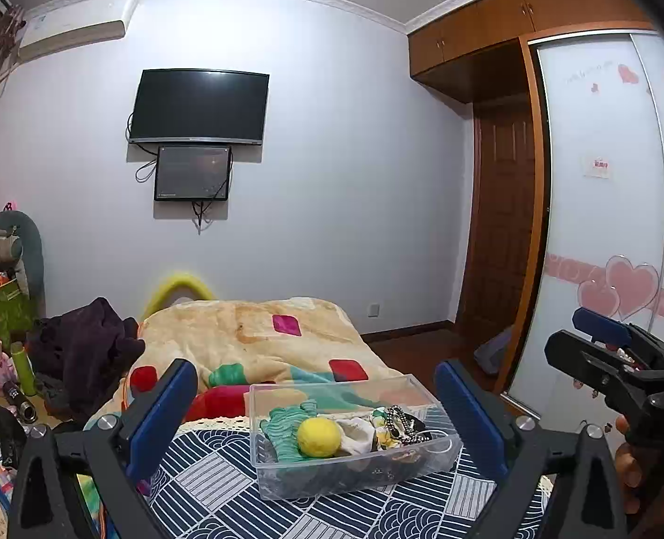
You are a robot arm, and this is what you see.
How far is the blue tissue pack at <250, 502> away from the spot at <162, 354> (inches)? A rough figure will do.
no blue tissue pack in this image
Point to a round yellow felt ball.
<318, 437>
